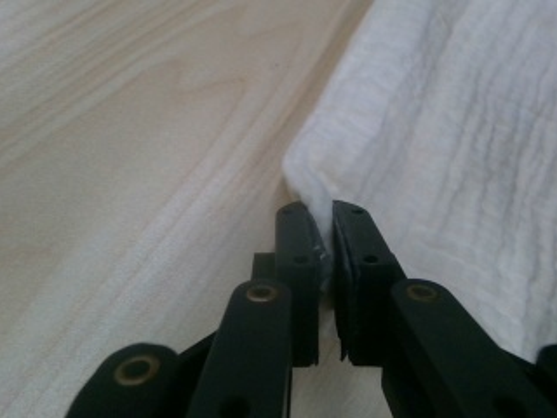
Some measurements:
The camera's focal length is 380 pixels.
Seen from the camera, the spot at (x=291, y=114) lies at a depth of 13.4 centimeters.
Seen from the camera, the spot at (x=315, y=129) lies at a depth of 13.2 centimeters.
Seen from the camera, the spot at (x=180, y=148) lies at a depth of 11.8 centimeters.
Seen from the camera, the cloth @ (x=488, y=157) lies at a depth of 14.5 centimeters.
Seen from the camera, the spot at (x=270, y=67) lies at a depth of 14.1 centimeters.
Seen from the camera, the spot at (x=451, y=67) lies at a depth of 16.4 centimeters.
